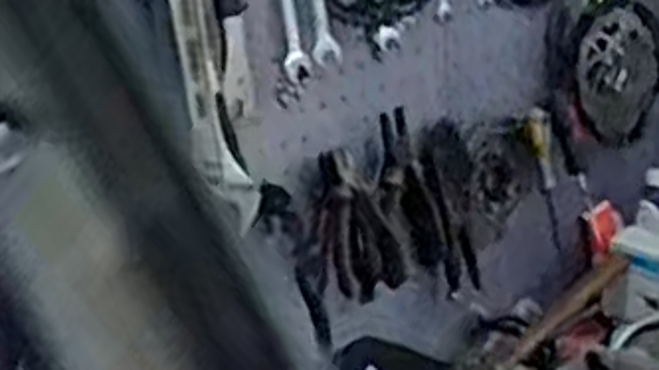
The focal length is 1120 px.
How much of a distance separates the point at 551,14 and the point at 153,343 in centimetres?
63.6

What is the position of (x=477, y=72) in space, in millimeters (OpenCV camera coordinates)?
(172, -131, 1302)

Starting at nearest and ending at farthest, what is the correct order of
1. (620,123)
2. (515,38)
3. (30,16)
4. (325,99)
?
(30,16)
(325,99)
(515,38)
(620,123)

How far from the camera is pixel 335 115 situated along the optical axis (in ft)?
3.801

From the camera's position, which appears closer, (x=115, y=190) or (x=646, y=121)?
(x=115, y=190)

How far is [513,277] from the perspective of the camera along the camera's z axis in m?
1.405

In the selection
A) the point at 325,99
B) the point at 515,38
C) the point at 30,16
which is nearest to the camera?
the point at 30,16

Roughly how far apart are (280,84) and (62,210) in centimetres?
24.2

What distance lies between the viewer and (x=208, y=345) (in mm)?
1089

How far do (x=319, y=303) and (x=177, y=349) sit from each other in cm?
16.9

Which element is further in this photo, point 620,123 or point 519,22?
point 620,123

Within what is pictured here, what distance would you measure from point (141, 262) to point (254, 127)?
169 millimetres

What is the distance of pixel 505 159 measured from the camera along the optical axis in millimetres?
1353

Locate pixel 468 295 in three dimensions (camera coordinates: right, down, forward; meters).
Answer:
(0.167, 0.134, 1.357)

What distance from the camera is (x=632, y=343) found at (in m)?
1.466

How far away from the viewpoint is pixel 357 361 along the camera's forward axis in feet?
3.923

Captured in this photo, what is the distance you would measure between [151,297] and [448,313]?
1.357 feet

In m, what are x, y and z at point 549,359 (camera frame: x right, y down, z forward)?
(0.273, 0.217, 1.402)

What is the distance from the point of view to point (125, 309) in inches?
42.08

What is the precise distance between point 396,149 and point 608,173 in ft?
1.239

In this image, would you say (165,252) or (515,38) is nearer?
(165,252)

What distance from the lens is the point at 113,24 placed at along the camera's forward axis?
98.5 centimetres

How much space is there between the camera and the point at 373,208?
120.1cm
